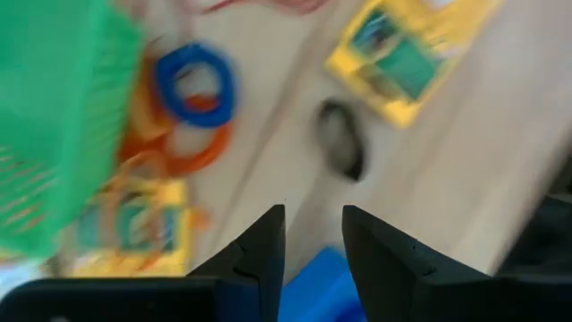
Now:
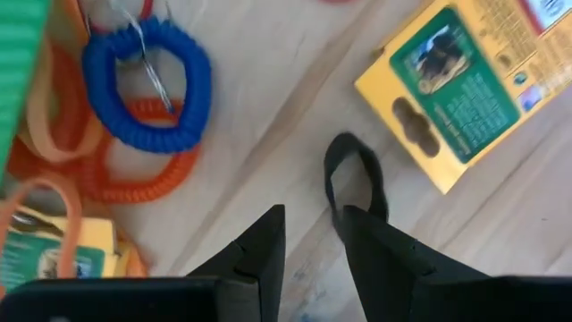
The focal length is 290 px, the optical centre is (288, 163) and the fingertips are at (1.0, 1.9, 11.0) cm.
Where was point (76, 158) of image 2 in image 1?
[160, 136]
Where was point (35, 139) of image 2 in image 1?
[138, 124]
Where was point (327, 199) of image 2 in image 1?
[323, 149]
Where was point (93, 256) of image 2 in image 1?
[170, 215]
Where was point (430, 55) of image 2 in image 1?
[373, 35]
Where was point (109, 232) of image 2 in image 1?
[179, 196]
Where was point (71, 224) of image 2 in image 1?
[155, 192]
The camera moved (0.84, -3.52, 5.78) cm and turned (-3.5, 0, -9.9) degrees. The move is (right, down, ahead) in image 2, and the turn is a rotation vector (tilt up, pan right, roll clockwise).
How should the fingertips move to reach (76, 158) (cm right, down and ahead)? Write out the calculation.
Same point in image 1: (160, 136)
Lens distortion: small
Corrected for the turn = (160, 136) rotated by (3.5, 0, 9.9) degrees = (167, 96)
Shift in x = 167 - 76 = 91 px
Pixels from centre = 167 - 288 = -121 px
Depth = (focal length * move right - pixels from centre * move ahead) / shift = (290 * 0.84 - (-121) * 5.78) / 91 = (243.6 - (-699.38)) / 91 = 942.98 / 91 = 10.4 cm
Right of the camera = (x - centre x) * depth / focal length = (76 - 288) * 10.4 / 290 = -7.6 cm
Down from the camera = (y - centre y) * depth / focal length = (158 - 163) * 10.4 / 290 = -0.2 cm
From the fingertips = (right, down, depth) - fingertips = (-7.6, -0.2, 10.4) - (1.0, 1.9, 11.0) = (-8.6, -2.1, -0.6) cm
Would the fingertips close on that exact spot? no
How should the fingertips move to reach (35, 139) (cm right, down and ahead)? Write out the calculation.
Same point in image 1: (138, 124)
Lens distortion: small
Corrected for the turn = (138, 124) rotated by (3.5, 0, 9.9) degrees = (147, 80)
Shift in x = 147 - 35 = 112 px
Pixels from centre = 147 - 288 = -141 px
Depth = (focal length * move right - pixels from centre * move ahead) / shift = (290 * 0.84 - (-141) * 5.78) / 112 = (243.6 - (-814.98)) / 112 = 1058.58 / 112 = 9.5 cm
Right of the camera = (x - centre x) * depth / focal length = (35 - 288) * 9.5 / 290 = -8.3 cm
Down from the camera = (y - centre y) * depth / focal length = (139 - 163) * 9.5 / 290 = -0.8 cm
From the fingertips = (right, down, depth) - fingertips = (-8.3, -0.8, 9.5) - (1.0, 1.9, 11.0) = (-9.3, -2.7, -1.5) cm
Would the fingertips close on that exact spot? no
